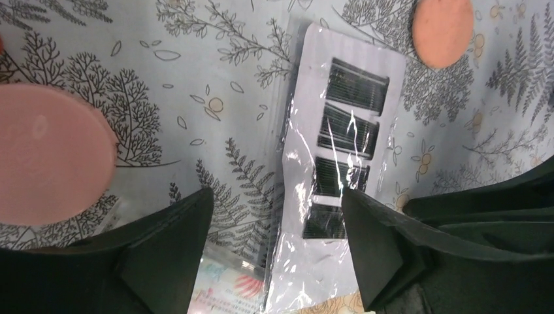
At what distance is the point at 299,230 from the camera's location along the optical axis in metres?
0.180

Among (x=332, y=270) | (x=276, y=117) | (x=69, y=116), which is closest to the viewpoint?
(x=69, y=116)

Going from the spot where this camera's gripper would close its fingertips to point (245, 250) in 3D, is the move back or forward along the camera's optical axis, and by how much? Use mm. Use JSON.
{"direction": "forward", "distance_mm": 20}

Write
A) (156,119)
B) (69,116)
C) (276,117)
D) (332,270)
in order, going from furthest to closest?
(332,270) → (276,117) → (156,119) → (69,116)

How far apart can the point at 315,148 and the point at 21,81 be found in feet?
0.466

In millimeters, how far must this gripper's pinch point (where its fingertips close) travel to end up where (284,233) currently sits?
39

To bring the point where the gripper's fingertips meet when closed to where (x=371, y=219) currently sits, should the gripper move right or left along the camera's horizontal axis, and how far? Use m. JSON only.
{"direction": "right", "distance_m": 0.036}

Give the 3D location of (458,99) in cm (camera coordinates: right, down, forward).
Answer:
(13.7, -4.6, 21.2)

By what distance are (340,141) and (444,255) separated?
0.122 meters

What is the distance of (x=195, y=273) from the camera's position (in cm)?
12.5

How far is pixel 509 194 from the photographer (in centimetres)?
18.9

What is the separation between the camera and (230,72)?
14.3 cm

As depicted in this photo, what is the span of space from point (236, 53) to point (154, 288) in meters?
0.111

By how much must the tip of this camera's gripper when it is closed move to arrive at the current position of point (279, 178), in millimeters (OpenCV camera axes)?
(3, -8, 18)

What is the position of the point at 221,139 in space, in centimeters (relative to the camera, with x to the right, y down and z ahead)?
(-3.0, -1.1, 14.9)

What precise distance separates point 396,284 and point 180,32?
13.4 cm

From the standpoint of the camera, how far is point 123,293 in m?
0.068

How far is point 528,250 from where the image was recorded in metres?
0.149

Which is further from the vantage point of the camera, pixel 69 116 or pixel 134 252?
pixel 69 116

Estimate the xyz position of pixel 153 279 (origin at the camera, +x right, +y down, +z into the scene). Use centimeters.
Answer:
(-3.7, 3.6, 8.4)

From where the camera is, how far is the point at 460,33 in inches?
7.43

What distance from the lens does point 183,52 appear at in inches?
5.23

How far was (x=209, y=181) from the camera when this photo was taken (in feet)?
0.496

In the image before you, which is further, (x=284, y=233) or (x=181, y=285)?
(x=284, y=233)

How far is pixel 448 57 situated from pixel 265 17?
0.132 m

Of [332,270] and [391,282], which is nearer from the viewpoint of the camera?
[391,282]

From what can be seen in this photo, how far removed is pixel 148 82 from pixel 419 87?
17.2cm
